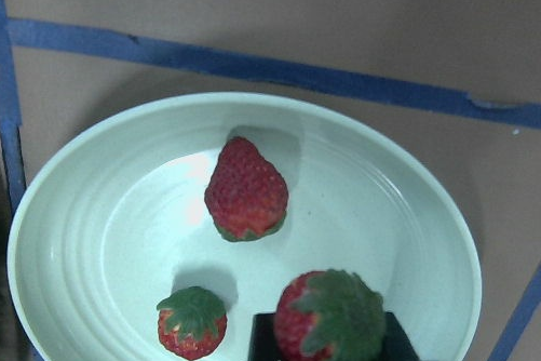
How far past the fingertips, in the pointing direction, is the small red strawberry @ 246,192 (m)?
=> 0.028 meters
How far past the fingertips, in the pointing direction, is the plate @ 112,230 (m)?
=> 0.059 meters
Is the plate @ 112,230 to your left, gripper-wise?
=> Yes
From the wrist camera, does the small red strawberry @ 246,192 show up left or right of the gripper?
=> Left
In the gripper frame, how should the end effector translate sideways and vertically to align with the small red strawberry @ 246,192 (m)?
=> Left: 0.028 meters and up: 0.042 meters
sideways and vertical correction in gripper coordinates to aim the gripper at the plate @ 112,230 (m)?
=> Left: 0.088 meters and up: 0.021 meters
